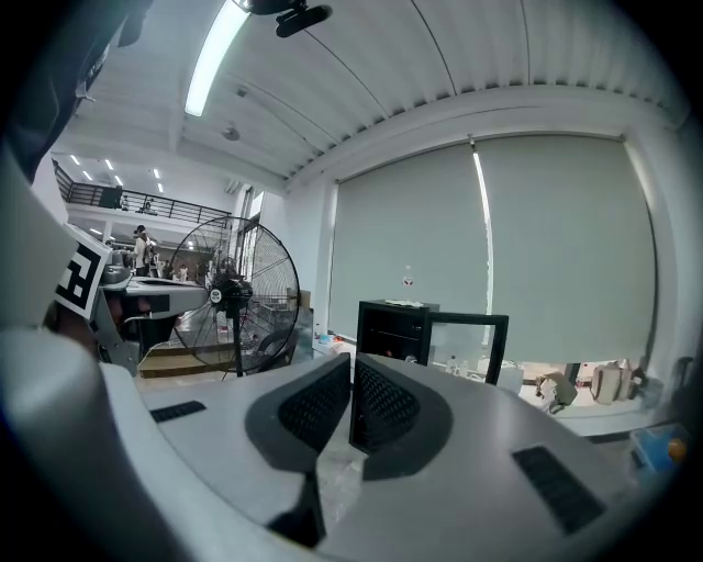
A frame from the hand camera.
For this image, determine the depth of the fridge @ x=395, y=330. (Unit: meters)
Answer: approx. 0.880 meters
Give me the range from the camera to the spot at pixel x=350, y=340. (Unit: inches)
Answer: approx. 74.8 inches
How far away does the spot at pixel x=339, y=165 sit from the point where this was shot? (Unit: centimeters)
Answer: approx. 201.0 centimeters
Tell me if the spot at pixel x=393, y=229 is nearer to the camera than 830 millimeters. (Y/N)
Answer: N
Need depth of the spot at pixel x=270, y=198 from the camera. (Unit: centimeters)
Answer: approx. 335.7 centimeters
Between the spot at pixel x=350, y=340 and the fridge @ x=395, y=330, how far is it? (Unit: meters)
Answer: approx. 1.154 meters
